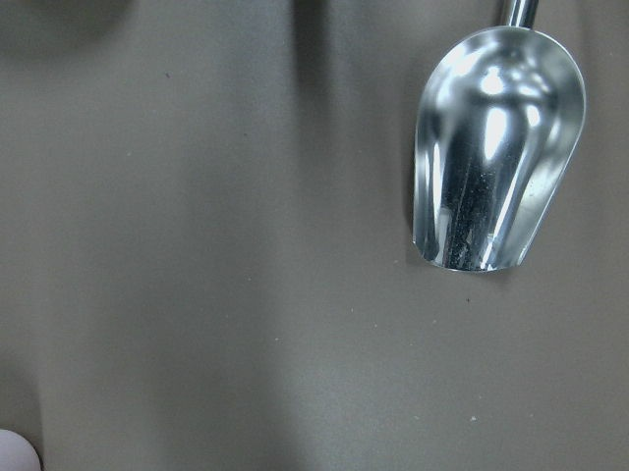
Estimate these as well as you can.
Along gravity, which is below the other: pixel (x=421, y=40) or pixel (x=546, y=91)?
pixel (x=421, y=40)
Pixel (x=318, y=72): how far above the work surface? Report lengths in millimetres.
0
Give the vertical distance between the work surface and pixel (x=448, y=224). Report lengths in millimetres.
18
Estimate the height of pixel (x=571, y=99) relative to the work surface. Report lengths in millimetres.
36
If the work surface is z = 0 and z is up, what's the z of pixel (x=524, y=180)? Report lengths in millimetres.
26
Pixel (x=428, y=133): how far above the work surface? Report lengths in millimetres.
27
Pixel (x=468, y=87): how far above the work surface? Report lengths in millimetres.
34
